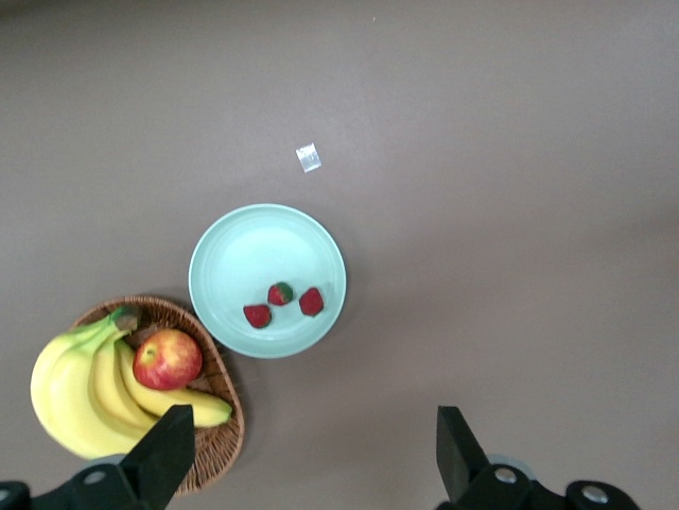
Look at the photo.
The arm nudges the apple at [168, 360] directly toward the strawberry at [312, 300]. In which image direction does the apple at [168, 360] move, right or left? right
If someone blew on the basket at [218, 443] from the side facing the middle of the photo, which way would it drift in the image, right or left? left
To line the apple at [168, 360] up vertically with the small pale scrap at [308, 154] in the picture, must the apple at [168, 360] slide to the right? yes
